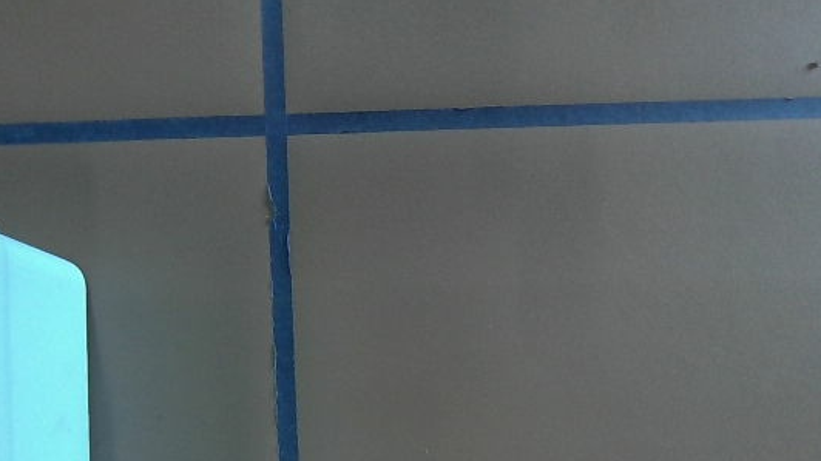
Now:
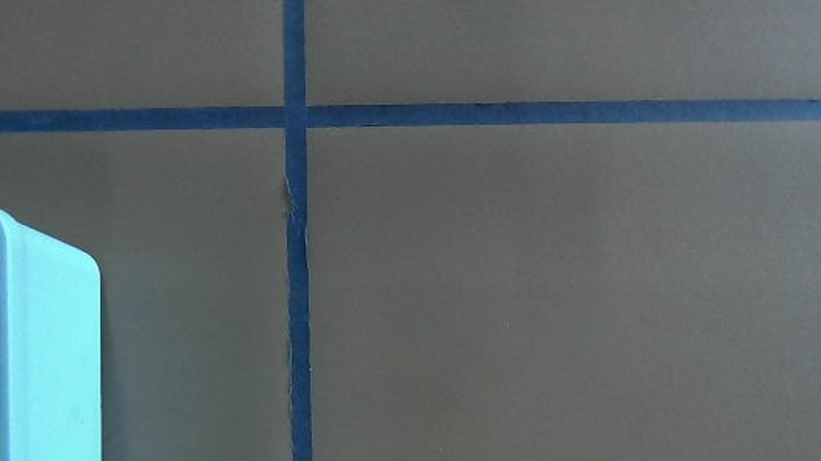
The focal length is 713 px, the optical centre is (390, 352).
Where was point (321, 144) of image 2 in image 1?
[302, 151]
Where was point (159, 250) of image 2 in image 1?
[144, 259]
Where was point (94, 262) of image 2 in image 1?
[80, 272]
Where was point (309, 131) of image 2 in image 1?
[290, 139]
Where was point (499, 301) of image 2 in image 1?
[480, 303]
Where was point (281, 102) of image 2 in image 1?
[261, 111]
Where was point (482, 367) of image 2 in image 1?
[465, 369]
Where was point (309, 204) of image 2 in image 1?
[291, 210]
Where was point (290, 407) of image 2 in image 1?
[276, 412]
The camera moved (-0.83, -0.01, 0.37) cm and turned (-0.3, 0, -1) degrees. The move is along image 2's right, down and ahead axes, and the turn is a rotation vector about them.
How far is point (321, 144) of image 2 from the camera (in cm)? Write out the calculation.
Match in image 1: (302, 151)
Lens distortion: small
With the camera's turn undone = (302, 151) rotated by (0.3, 0, 1) degrees = (305, 145)
Disparity in x = 305 − 321 = -16 px
Pixels from centre = 305 − 390 = -85 px
Depth = (focal length × move right − pixels from centre × move ahead) ÷ disparity = (713 × (-0.83) − (-85) × 0.37) ÷ (-16) = (-591.79 − (-31.45)) ÷ (-16) = -560.34 ÷ (-16) = 35.0 cm
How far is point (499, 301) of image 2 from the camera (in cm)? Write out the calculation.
Match in image 1: (480, 303)
Lens distortion: small
With the camera's turn undone = (480, 303) rotated by (0.3, 0, 1) degrees = (481, 301)
Disparity in x = 481 − 499 = -18 px
Pixels from centre = 481 − 390 = 91 px
Depth = (focal length × move right − pixels from centre × move ahead) ÷ disparity = (713 × (-0.83) − 91 × 0.37) ÷ (-18) = (-591.79 − 33.67) ÷ (-18) = -625.46 ÷ (-18) = 34.7 cm
